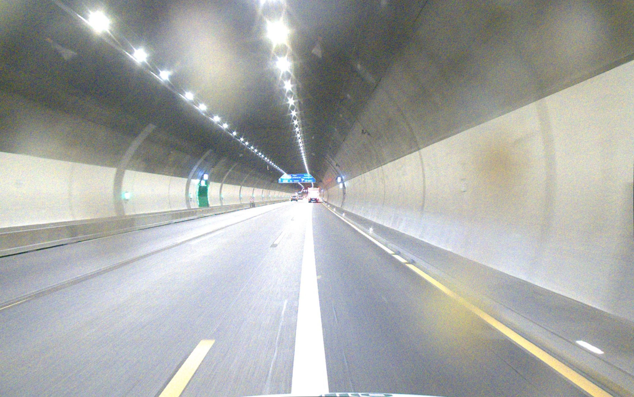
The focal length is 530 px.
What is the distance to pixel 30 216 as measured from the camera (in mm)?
23989

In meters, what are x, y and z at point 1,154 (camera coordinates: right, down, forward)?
(-13.02, -1.58, 21.62)

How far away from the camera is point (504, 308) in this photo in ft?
23.6

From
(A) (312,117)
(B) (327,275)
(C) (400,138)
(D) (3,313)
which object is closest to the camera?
(D) (3,313)

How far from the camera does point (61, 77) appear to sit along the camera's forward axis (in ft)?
72.0

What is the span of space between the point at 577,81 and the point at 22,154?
898 inches

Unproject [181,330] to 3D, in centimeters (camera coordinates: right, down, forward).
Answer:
(-155, 143, 589)

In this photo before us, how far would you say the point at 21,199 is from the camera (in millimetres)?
23480

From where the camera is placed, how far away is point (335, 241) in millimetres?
18261

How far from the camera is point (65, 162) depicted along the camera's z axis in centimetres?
2726

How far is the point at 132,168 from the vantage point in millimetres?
37495

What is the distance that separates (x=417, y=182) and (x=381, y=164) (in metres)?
8.99

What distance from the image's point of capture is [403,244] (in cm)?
1665

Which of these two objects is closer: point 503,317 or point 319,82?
point 503,317

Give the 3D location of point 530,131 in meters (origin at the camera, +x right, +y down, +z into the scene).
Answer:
(3.81, -1.11, 9.76)

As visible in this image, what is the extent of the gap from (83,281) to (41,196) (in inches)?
733

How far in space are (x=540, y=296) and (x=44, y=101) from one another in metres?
21.3

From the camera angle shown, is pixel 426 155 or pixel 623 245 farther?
pixel 426 155

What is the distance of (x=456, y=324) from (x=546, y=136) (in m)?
4.26

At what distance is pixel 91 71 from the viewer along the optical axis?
23195 millimetres

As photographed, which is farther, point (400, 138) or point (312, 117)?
point (312, 117)

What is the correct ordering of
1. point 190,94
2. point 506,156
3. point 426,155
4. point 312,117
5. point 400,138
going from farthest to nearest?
1. point 312,117
2. point 190,94
3. point 400,138
4. point 426,155
5. point 506,156

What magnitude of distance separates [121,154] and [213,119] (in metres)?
10.7
